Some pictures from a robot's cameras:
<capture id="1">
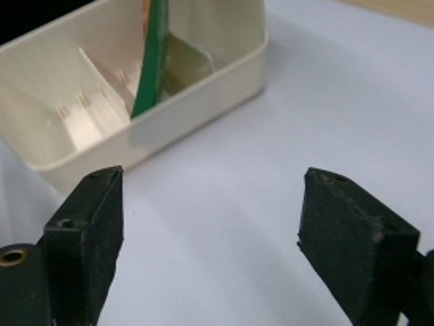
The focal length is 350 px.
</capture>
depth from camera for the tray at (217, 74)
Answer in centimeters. Roughly 28.0 cm.
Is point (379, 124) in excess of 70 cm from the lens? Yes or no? No.
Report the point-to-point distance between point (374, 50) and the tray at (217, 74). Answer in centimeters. Roughly 16.8 cm.
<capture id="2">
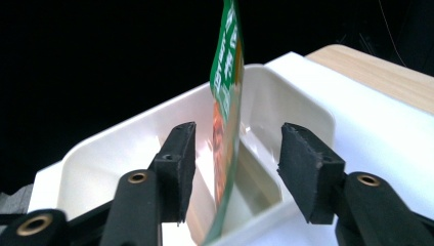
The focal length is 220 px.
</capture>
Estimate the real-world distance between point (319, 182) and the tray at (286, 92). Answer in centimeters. Roughly 17.3 cm.
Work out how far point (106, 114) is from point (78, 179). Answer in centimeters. Roughly 81.7 cm.
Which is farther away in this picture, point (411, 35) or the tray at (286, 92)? Point (411, 35).
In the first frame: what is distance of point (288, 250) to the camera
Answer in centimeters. Roughly 22.6 cm.
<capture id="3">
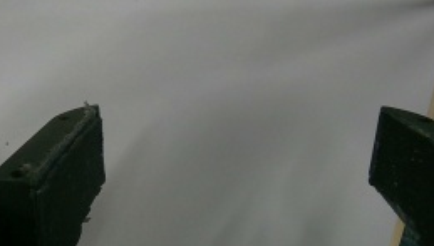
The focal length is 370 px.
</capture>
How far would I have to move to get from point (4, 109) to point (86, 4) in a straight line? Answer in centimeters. Roughly 9.6 cm.
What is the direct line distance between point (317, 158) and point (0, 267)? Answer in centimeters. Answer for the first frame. Roughly 24.2 cm.
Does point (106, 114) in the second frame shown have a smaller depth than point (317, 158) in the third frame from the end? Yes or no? No.
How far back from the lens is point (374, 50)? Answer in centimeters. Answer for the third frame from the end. Roughly 34.7 cm.
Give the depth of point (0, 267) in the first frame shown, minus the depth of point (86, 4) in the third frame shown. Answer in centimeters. -18.9 cm.
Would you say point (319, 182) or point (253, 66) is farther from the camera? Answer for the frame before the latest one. Point (253, 66).
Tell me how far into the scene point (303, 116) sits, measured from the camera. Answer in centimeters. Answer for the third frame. Roughly 18.2 cm.
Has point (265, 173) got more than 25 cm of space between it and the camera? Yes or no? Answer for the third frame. No.
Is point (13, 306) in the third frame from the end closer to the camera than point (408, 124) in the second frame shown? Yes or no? Yes.
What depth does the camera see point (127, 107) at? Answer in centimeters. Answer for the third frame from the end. Roughly 35.3 cm.
